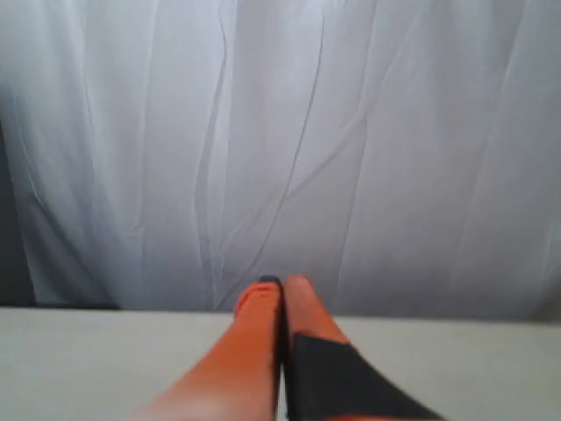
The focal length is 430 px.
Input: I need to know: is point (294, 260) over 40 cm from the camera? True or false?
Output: true
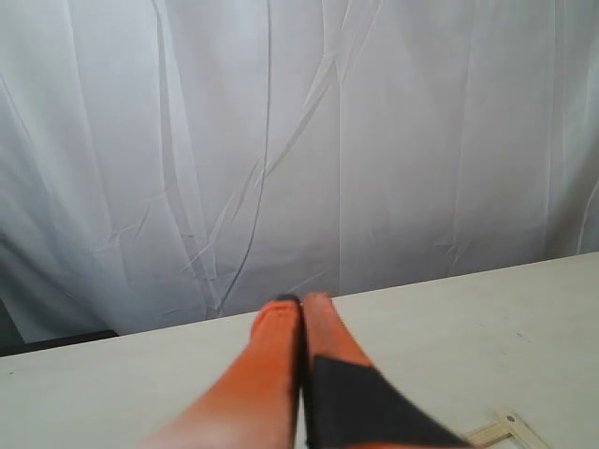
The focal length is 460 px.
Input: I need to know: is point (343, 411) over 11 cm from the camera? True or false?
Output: false
